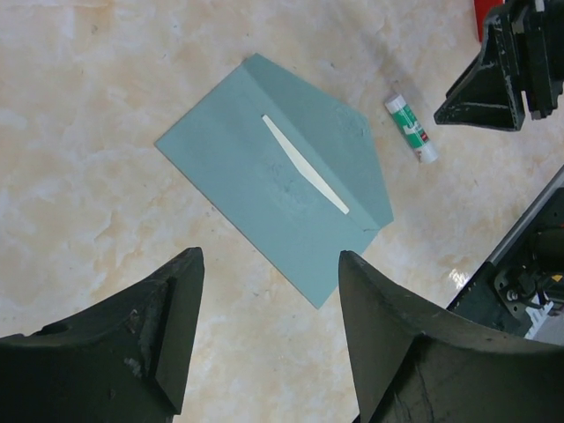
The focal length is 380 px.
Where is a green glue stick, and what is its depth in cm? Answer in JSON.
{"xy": [411, 128], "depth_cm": 40.9}
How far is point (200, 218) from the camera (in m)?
0.33
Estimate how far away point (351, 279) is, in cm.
12.5
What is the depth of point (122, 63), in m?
0.31
